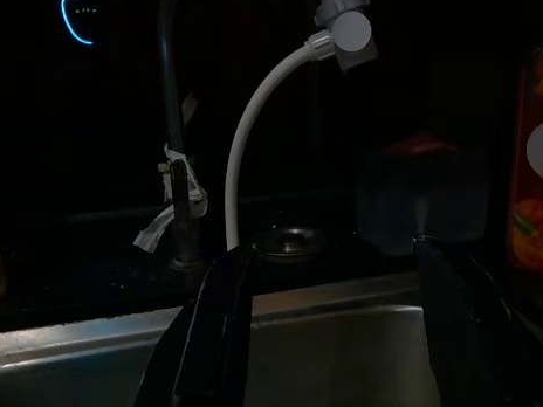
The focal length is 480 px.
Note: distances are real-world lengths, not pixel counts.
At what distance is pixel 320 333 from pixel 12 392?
277 mm

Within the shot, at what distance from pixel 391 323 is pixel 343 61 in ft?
0.858

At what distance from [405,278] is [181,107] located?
288 millimetres

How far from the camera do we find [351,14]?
13.66 inches

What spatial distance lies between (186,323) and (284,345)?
0.403 meters

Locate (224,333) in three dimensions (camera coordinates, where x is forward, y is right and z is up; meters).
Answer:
(0.076, -0.007, -0.020)

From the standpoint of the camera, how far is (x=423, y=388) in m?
0.467

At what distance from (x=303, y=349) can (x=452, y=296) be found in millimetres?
406

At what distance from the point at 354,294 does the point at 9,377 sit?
0.320 metres

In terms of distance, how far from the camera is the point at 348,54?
0.354 metres

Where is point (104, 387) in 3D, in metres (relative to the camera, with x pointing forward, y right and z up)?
(0.443, -0.151, -0.167)

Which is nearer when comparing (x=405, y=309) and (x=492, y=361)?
(x=492, y=361)

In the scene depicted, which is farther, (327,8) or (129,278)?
(129,278)

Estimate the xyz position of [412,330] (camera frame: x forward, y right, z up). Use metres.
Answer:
(0.466, 0.140, -0.126)

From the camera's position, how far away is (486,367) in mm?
67

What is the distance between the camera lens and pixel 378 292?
482 millimetres

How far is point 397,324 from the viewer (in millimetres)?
470

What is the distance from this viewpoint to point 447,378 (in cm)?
8.1

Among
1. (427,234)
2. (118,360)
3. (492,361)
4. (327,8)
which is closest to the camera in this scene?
(492,361)

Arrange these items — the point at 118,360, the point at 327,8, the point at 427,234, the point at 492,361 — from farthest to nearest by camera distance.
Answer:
the point at 427,234 > the point at 118,360 > the point at 327,8 > the point at 492,361

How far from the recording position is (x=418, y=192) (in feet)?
1.612

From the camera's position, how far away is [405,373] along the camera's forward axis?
0.474 metres
